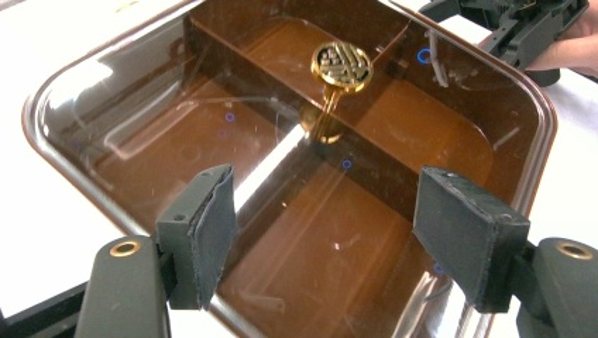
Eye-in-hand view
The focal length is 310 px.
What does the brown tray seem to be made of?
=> It seems to be made of shiny, see-through plastic.
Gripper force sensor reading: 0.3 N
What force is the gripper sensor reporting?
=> 0.3 N
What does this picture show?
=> A gripper's two dark jaws are over a shiny brown divided tray with a gold-coloured knob in it, and part of another device and a hand are at the upper right.
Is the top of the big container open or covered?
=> Open
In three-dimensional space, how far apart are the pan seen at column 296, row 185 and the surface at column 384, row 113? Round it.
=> about 11 cm
